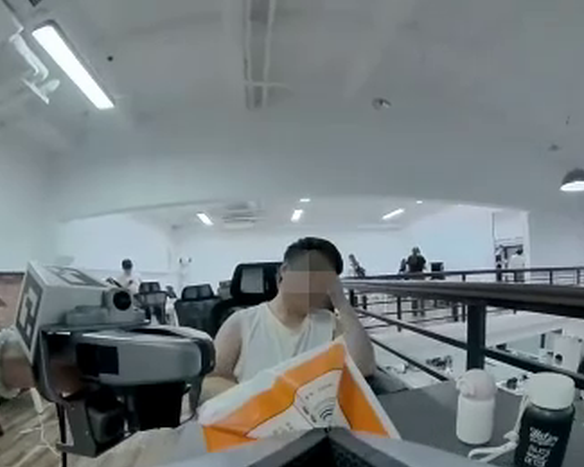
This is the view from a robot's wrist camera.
In this photo, of the spot at pixel column 259, row 119 and the spot at pixel column 198, row 72, the more distant one is the spot at pixel column 259, row 119.
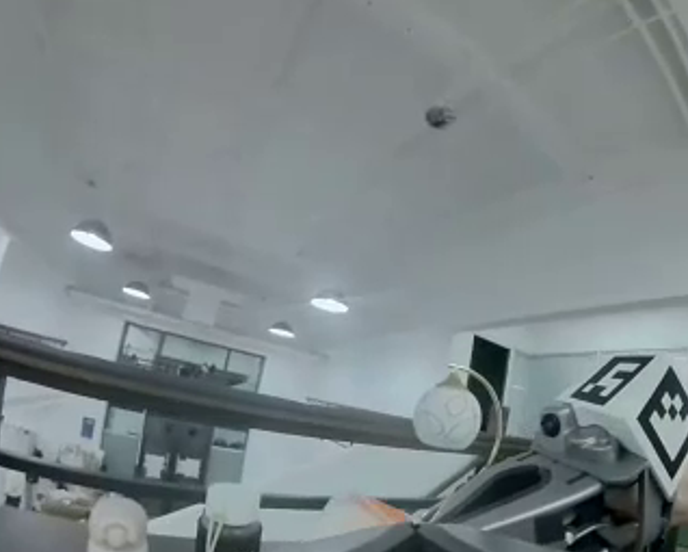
In this photo, of the spot at pixel column 563, row 308 and the spot at pixel column 490, row 224, the more distant one is the spot at pixel column 490, row 224.
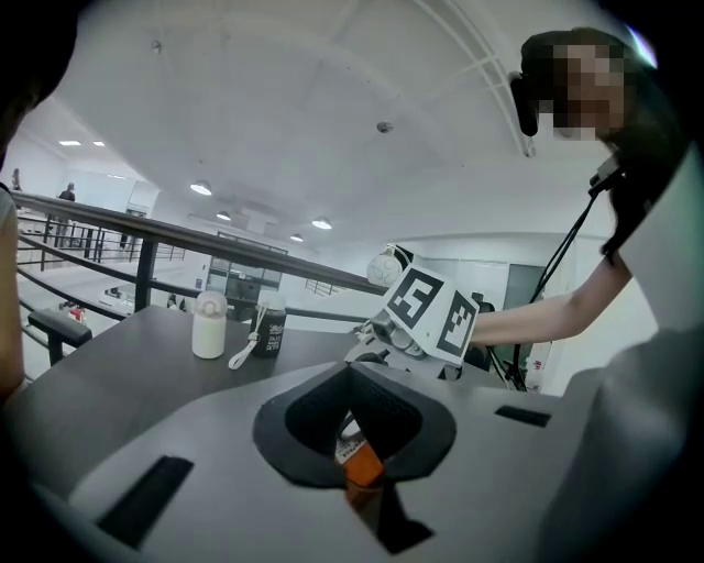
In this photo, of the spot at pixel column 408, row 251 and the spot at pixel column 345, row 159, the more distant one is the spot at pixel column 408, row 251.
